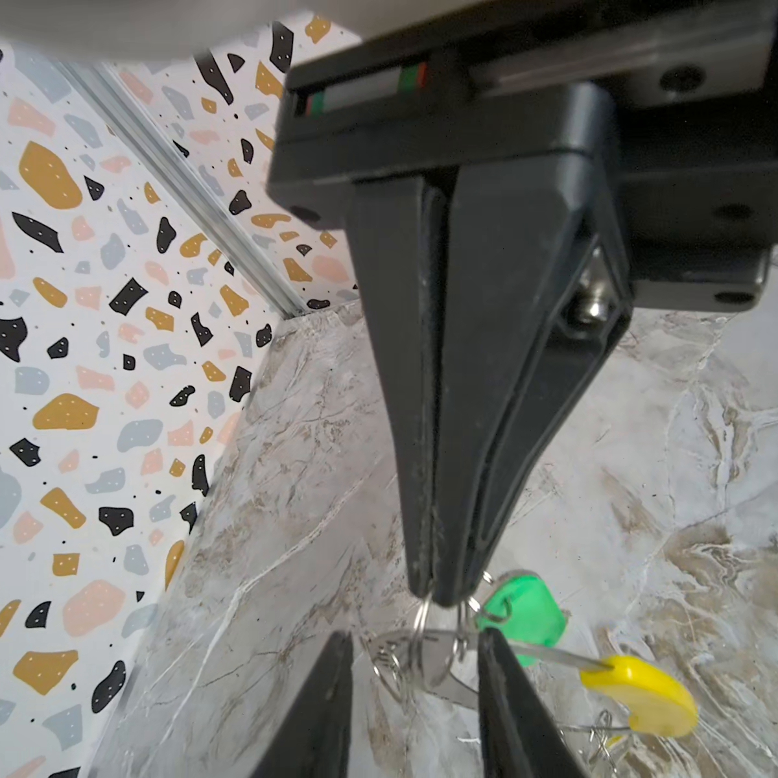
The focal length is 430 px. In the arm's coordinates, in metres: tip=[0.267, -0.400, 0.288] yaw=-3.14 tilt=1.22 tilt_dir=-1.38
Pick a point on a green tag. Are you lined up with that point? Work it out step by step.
Green tag: at (526, 610)
Going straight down, the gripper lands at: (594, 755)
Error right in the image ≈ 0.022 m (measured parallel to the ground, though from here the point appears left of the landing spot)
Error up in the image ≈ 0.013 m
Image right, in the arm's axes = (cos(yaw), sin(yaw)) = (cos(-3.14), sin(-3.14)) = (-1.000, -0.002)
Image up, in the arm's axes = (-sin(yaw), cos(yaw)) = (0.002, -1.000)
Move = error right × image right + error up × image up = 0.022 × (-1.000, -0.002) + 0.013 × (0.002, -1.000) = (-0.022, -0.013) m
New position = tip + move = (0.267, -0.400) + (-0.022, -0.013) = (0.245, -0.413) m
Length of the move = √((-0.022)² + (-0.013)²) = 0.026 m
Lined up (within 0.02 m)? 0.026 ≥ 0.02, so no
